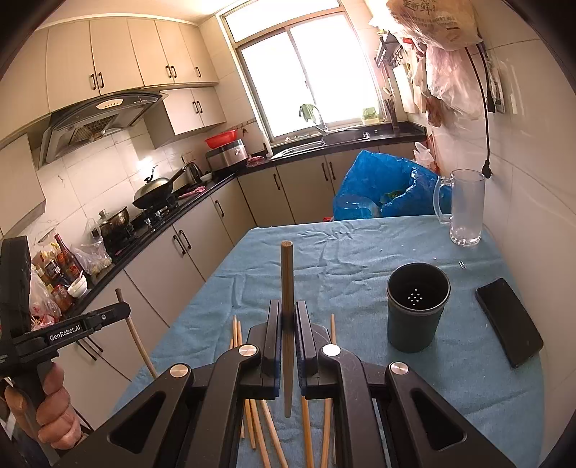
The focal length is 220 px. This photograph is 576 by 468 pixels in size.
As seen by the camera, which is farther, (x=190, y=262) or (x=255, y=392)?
(x=190, y=262)

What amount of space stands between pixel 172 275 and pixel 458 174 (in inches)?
50.80

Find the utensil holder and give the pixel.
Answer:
[418,306]

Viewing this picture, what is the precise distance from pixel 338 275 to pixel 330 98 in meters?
1.883

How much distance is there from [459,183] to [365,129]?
1584 mm

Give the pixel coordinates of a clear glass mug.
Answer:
(464, 209)

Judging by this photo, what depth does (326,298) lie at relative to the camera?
38.9cm

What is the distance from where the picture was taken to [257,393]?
0.066 metres

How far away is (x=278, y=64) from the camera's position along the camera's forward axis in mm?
1552

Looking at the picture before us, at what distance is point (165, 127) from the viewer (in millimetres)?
1367

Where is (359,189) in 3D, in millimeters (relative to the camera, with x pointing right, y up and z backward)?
(276, 218, -756)

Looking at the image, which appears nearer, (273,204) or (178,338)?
(178,338)

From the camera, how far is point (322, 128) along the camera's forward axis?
5.293 ft

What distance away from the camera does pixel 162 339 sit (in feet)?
1.336

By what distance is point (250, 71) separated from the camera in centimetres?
166.1

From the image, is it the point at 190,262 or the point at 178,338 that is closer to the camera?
the point at 178,338

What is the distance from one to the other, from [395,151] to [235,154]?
1.171 metres

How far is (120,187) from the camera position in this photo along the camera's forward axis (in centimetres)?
125.8

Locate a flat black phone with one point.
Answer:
[509,320]

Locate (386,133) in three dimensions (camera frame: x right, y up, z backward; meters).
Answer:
(0.755, 0.851, -1.338)
